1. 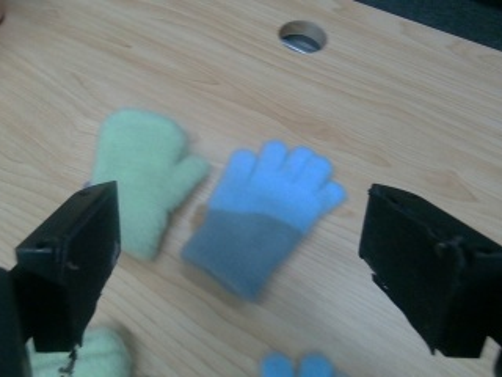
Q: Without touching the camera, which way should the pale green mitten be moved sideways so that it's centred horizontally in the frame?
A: Right
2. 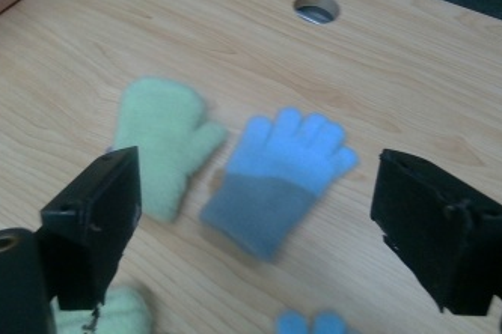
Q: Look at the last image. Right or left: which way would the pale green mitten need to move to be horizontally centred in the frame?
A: Right
